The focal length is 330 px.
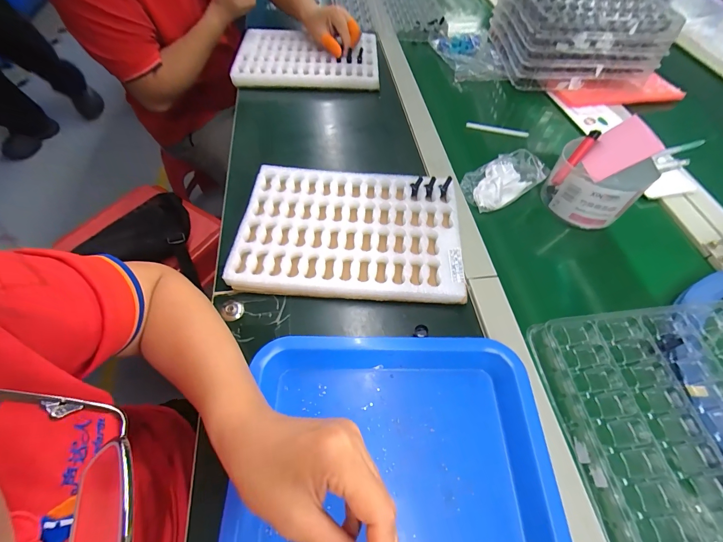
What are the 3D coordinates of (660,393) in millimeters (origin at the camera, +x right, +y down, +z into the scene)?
(287, 118, 321)

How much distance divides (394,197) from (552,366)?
0.28 meters

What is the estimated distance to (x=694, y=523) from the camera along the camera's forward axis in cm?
27.6

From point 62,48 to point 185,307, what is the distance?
2.01m

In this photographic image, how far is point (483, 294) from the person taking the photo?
436mm

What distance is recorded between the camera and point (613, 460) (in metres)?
0.30

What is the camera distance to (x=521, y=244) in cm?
57.3

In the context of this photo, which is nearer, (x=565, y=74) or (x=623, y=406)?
(x=623, y=406)

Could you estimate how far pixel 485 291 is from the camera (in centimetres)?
43.2

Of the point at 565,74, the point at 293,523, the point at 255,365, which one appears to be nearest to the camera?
the point at 293,523

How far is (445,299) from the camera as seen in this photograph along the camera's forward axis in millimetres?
378

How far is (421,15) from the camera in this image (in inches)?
29.27

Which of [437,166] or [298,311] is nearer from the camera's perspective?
[298,311]

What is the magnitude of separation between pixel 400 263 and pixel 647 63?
2.100 feet

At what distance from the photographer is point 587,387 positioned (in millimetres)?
334

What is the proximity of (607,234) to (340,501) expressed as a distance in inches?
20.80

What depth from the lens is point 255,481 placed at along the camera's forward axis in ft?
0.65

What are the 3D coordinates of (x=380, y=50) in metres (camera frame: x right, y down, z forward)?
(0.037, -0.434, 0.659)

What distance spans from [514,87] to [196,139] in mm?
773

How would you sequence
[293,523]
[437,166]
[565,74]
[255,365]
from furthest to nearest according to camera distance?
[565,74], [437,166], [255,365], [293,523]

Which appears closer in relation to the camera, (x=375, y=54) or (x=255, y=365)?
(x=255, y=365)

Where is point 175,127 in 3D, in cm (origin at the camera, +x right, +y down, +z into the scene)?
(-44.0, -33.8, 79.0)

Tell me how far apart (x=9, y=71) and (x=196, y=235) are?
6.064 feet
